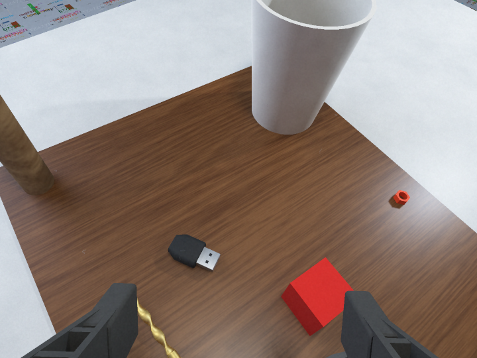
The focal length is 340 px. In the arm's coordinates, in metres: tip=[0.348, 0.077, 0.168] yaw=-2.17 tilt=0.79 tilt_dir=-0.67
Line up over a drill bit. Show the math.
Drill bit: at (156, 331)
Going straight down, the gripper lands at: (224, 354)
Gap right in the image ~ -0.039 m
Gap up in the image ~ 0.010 m
Image right, in the arm's axes = (cos(yaw), sin(yaw)) = (cos(-2.17), sin(-2.17)) = (-0.564, -0.826)
Image up, in the arm's axes = (-sin(yaw), cos(yaw)) = (0.826, -0.564)
Move = gap right * image right + gap up * image up = -0.039 * (-0.564, -0.826) + 0.010 * (0.826, -0.564) = (0.030, 0.027) m
Target = tip + move = (0.348, 0.077) + (0.030, 0.027) = (0.378, 0.104) m
Distance to move = sqrt(0.030**2 + 0.027**2) = 0.040 m
Lined up to begin with (within 0.02 m)? 0.040 >= 0.02, so no
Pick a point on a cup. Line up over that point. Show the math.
Cup: at (301, 56)
Going straight down, the gripper lands at: (224, 354)
Gap right in the image ~ 0.037 m
Gap up in the image ~ 0.164 m
Image right, in the arm's axes = (cos(yaw), sin(yaw)) = (cos(-2.17), sin(-2.17)) = (-0.564, -0.826)
Image up, in the arm's axes = (-sin(yaw), cos(yaw)) = (0.826, -0.564)
Move = gap right * image right + gap up * image up = 0.037 * (-0.564, -0.826) + 0.164 * (0.826, -0.564) = (0.115, -0.123) m
Target = tip + move = (0.348, 0.077) + (0.115, -0.123) = (0.463, -0.046) m
Distance to move = sqrt(0.115**2 + (-0.123)**2) = 0.168 m
Lined up to begin with (within 0.02 m)? 0.168 >= 0.02, so no
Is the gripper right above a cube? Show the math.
Cube: at (317, 296)
Going straight down, the gripper lands at: (224, 354)
Gap right in the image ~ 0.049 m
Gap up in the image ~ 0.029 m
Image right, in the arm's axes = (cos(yaw), sin(yaw)) = (cos(-2.17), sin(-2.17)) = (-0.564, -0.826)
Image up, in the arm's axes = (-sin(yaw), cos(yaw)) = (0.826, -0.564)
Move = gap right * image right + gap up * image up = 0.049 * (-0.564, -0.826) + 0.029 * (0.826, -0.564) = (-0.004, -0.057) m
Target = tip + move = (0.348, 0.077) + (-0.004, -0.057) = (0.344, 0.020) m
Distance to move = sqrt((-0.004)**2 + (-0.057)**2) = 0.057 m
Lined up (within 0.02 m)? 0.057 >= 0.02, so no
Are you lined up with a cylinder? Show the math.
Cylinder: at (22, 155)
Going straight down, the gripper lands at: (224, 354)
Gap right in the image ~ -0.134 m
Gap up in the image ~ 0.100 m
Image right, in the arm's axes = (cos(yaw), sin(yaw)) = (cos(-2.17), sin(-2.17)) = (-0.564, -0.826)
Image up, in the arm's axes = (-sin(yaw), cos(yaw)) = (0.826, -0.564)
Move = gap right * image right + gap up * image up = -0.134 * (-0.564, -0.826) + 0.100 * (0.826, -0.564) = (0.158, 0.054) m
Target = tip + move = (0.348, 0.077) + (0.158, 0.054) = (0.506, 0.131) m
Distance to move = sqrt(0.158**2 + 0.054**2) = 0.167 m
Lined up (within 0.02 m)? 0.167 >= 0.02, so no
